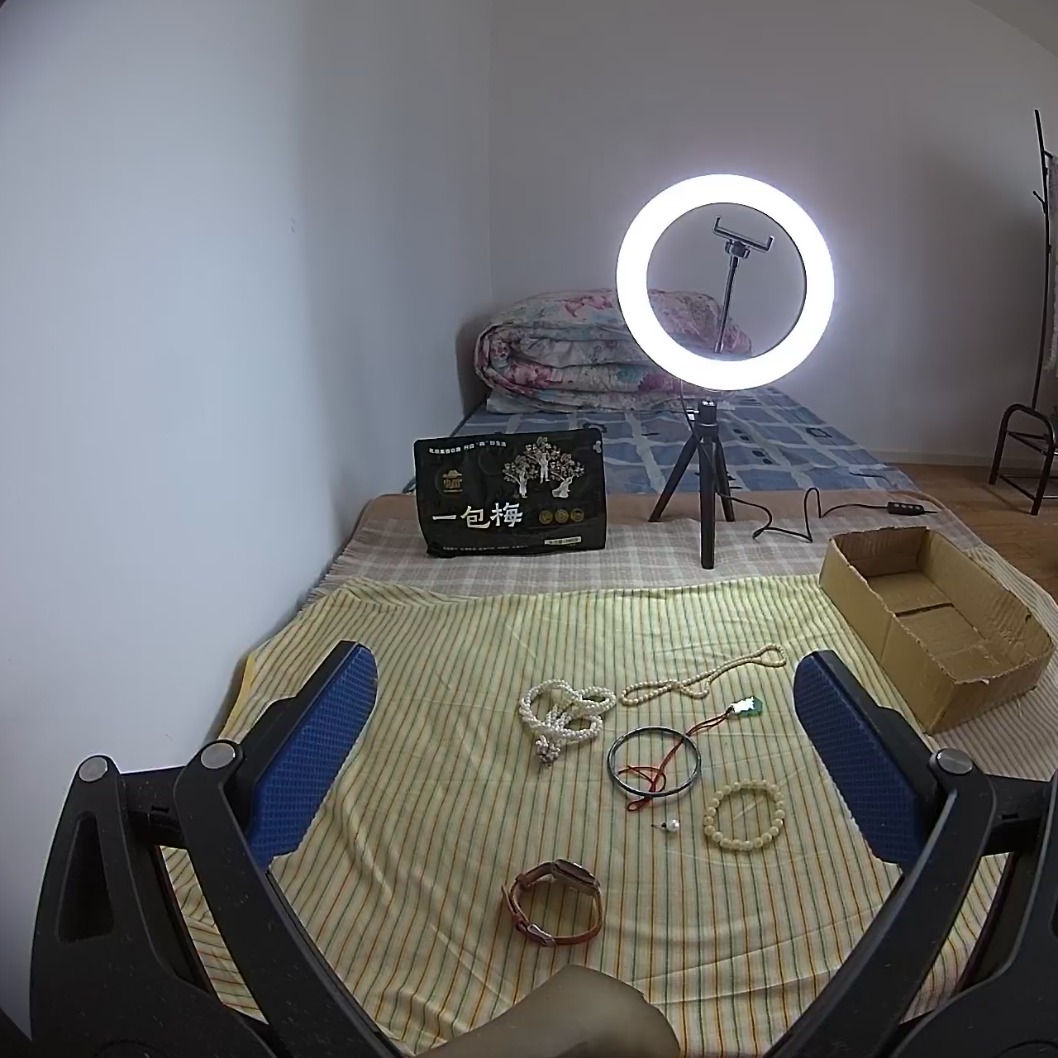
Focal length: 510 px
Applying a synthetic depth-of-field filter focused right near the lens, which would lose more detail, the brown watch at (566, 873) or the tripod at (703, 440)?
the tripod
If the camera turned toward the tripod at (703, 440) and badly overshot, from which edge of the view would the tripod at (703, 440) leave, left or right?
left
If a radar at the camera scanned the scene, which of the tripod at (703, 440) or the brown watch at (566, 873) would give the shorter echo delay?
the brown watch
